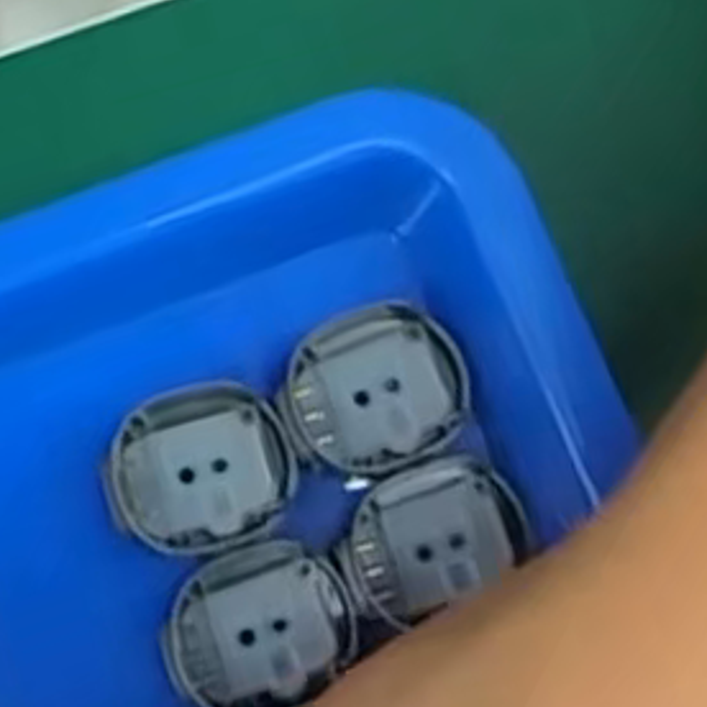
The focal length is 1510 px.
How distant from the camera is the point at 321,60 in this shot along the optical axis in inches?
11.33

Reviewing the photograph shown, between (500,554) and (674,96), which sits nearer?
(500,554)

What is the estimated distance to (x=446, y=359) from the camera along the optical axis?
0.785ft

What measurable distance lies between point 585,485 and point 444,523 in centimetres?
2.4

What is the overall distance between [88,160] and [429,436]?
3.94 inches

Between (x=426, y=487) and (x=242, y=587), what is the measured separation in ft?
0.11

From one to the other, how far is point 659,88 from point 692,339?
0.04 meters

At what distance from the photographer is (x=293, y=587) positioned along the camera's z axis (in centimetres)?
23.2

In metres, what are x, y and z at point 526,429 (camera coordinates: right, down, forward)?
(0.026, 0.011, 0.234)

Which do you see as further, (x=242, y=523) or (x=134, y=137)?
(x=134, y=137)

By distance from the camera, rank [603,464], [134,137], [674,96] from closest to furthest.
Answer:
1. [603,464]
2. [674,96]
3. [134,137]

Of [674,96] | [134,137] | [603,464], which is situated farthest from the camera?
[134,137]

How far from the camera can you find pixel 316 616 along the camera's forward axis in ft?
0.76

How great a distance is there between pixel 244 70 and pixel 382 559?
0.11 metres

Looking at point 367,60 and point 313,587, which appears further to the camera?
point 367,60

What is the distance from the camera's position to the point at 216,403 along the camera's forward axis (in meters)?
0.24

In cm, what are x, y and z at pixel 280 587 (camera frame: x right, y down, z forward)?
(-1.1, 3.6, 23.2)

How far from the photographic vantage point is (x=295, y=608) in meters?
0.23

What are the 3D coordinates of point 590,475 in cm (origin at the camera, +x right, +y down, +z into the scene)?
(3.4, 1.8, 22.3)

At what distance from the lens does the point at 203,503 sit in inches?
9.23

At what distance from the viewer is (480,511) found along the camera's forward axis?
0.777 ft

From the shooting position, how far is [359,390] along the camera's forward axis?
0.24 m

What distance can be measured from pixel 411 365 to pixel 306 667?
0.162ft
